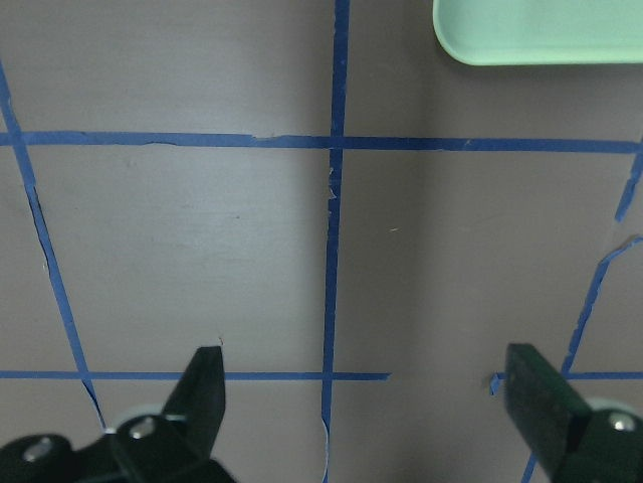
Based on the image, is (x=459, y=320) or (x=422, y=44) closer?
(x=422, y=44)

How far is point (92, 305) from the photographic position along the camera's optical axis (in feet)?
1.38

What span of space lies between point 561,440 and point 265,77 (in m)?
0.29

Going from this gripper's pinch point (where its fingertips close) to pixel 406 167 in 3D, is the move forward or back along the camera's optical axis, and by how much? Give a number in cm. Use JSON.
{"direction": "forward", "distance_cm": 20.9}

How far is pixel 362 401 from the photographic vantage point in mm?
485

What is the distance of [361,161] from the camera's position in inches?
14.36

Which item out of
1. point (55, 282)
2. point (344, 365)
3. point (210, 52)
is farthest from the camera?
point (344, 365)

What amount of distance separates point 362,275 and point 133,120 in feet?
0.72

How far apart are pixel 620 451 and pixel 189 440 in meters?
0.09

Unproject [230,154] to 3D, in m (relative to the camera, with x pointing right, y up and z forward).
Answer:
(-0.076, 0.065, 0.359)

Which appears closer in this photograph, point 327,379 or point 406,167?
point 406,167

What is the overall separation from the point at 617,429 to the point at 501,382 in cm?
41.3

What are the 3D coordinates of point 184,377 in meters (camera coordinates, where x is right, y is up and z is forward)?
(-0.038, -0.036, 0.122)

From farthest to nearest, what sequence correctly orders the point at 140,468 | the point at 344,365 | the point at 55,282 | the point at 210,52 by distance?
the point at 344,365 → the point at 55,282 → the point at 210,52 → the point at 140,468

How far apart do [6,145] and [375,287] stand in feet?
1.03

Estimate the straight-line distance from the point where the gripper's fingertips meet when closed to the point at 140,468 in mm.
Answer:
88

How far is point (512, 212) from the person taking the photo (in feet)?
1.27

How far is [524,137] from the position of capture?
0.36 m

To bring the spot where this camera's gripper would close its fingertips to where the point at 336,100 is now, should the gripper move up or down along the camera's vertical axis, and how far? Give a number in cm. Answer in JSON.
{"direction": "up", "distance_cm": 14.1}

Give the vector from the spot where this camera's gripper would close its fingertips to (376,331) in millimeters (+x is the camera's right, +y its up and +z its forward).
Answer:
(32, -47, 284)

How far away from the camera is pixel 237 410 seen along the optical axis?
487mm

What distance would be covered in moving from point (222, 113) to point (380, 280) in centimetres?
19.2

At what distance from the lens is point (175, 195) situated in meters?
0.37

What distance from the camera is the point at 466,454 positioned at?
528mm

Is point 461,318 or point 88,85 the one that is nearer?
point 88,85

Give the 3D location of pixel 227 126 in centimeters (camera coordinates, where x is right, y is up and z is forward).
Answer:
(-7.6, 8.4, 34.9)

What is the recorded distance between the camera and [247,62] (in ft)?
1.08
